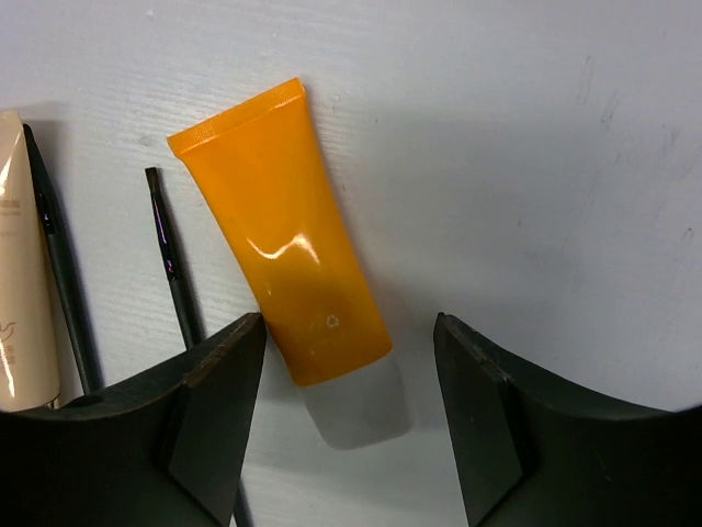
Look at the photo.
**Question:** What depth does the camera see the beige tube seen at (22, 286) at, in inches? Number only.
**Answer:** 5

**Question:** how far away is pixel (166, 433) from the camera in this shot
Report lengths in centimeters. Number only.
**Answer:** 7

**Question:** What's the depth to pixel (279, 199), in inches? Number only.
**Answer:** 5

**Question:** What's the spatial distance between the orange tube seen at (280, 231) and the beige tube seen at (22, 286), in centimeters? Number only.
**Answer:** 9

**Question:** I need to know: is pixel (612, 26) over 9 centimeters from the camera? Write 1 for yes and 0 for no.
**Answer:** 1

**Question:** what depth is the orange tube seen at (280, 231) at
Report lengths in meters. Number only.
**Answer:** 0.13

